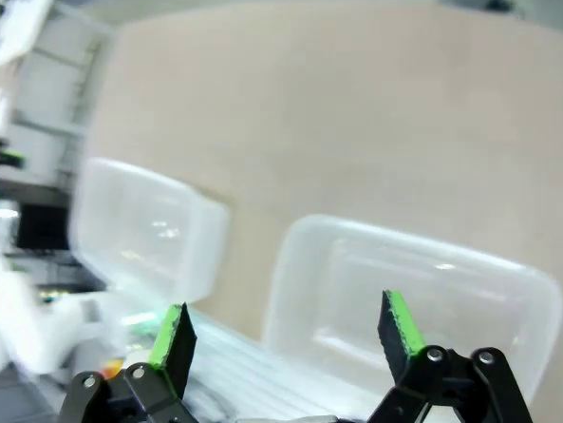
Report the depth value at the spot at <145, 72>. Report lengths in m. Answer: Its depth is about 0.72 m.
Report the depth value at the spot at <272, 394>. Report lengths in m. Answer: Its depth is about 0.67 m.
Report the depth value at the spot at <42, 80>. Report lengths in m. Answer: Its depth is about 2.07 m.
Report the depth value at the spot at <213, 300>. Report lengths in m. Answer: Its depth is about 0.58 m.
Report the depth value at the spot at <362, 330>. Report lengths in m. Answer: Its depth is about 0.45 m.
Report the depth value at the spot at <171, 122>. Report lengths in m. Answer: Its depth is about 0.66 m.
